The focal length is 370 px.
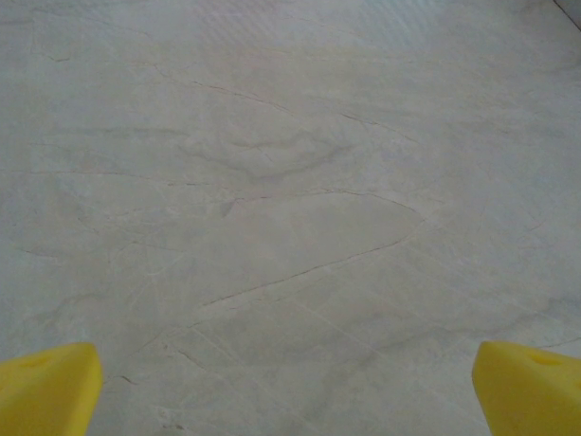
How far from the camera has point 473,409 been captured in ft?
0.469

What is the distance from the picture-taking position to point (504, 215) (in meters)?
0.201

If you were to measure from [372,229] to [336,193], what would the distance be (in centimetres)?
2.8

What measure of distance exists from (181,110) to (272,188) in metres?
0.085

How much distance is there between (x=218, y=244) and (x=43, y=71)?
0.615 ft

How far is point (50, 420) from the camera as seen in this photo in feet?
0.243

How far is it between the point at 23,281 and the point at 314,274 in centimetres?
13.0

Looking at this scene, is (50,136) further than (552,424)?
Yes

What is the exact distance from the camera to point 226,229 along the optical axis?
184 mm

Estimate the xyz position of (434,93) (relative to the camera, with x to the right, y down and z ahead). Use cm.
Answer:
(10.0, -8.7, 26.1)

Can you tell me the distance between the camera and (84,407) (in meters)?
0.086

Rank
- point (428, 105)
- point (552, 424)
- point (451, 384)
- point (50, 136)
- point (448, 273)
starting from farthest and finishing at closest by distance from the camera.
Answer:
point (428, 105)
point (50, 136)
point (448, 273)
point (451, 384)
point (552, 424)

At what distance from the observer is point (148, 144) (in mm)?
214

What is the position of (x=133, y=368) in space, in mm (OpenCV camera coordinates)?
(-62, 59, 143)

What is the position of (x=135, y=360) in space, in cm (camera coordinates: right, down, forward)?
(-6.2, 5.7, 14.5)

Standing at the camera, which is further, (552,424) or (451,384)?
(451,384)

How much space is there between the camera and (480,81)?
0.273m

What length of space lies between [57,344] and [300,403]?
10.0 centimetres

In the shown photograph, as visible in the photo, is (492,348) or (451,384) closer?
(492,348)

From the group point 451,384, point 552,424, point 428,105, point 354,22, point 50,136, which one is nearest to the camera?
point 552,424

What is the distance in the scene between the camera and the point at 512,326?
6.46 inches

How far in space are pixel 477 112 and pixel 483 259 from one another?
118 millimetres

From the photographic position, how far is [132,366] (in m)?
0.144
